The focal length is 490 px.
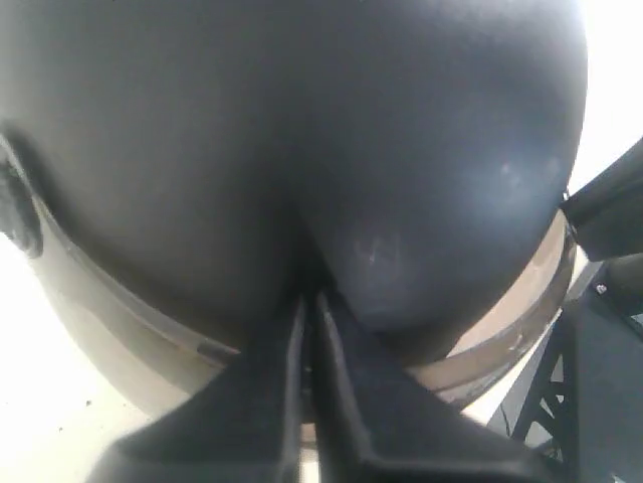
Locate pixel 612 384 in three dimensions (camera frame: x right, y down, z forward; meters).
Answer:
(0.327, 0.184, 0.557)

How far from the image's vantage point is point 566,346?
569 mm

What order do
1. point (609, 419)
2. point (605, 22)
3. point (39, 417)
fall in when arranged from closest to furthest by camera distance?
point (39, 417)
point (609, 419)
point (605, 22)

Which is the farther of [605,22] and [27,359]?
[605,22]

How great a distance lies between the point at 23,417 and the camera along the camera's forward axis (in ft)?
1.255

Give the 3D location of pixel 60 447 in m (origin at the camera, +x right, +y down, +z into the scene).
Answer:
(-0.197, 0.173, 0.381)

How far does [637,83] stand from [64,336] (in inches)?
30.02

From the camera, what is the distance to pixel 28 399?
0.387m

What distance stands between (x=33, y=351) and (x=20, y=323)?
0.085ft

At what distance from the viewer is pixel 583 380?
1.816 ft

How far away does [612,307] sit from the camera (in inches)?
22.10

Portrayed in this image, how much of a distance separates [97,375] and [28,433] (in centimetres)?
6.0

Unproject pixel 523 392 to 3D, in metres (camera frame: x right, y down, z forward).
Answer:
(0.254, 0.215, 0.621)

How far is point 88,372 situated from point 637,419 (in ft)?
1.890

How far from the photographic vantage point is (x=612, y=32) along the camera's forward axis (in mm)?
718

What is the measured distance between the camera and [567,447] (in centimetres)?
56.3

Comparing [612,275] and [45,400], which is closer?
[45,400]

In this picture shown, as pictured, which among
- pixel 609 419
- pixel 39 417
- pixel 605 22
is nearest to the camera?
pixel 39 417

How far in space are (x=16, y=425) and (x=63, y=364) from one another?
0.052 m

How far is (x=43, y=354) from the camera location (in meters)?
0.401

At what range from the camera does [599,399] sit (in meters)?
0.554

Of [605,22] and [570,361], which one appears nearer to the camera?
[570,361]

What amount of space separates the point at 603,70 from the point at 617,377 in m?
0.403
